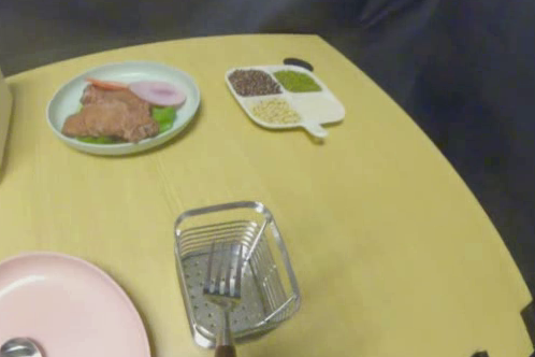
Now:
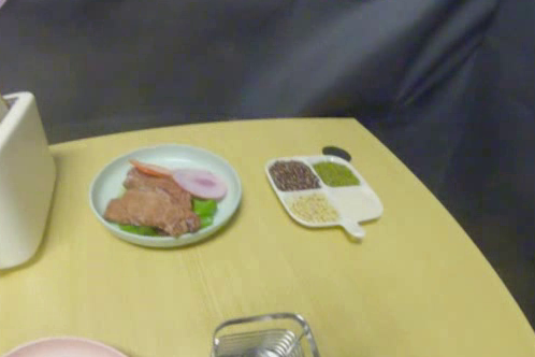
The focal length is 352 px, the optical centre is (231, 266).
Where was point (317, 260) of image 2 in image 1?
[279, 162]
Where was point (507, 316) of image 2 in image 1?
[476, 225]
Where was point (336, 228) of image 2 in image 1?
[298, 129]
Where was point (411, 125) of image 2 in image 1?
[376, 43]
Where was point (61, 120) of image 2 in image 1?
[16, 53]
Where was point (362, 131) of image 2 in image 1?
[325, 46]
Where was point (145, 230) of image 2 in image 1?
[104, 139]
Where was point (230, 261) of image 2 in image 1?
[190, 166]
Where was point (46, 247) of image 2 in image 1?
[7, 170]
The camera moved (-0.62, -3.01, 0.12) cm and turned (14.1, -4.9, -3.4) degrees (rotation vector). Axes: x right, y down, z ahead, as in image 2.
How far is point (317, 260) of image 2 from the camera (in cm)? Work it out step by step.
Same point in image 1: (279, 162)
Lens distortion: too large to triangulate
Depth ~ 45.0 cm
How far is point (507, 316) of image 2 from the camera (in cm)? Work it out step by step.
Same point in image 1: (476, 225)
Lens distortion: too large to triangulate
Depth ~ 41.6 cm
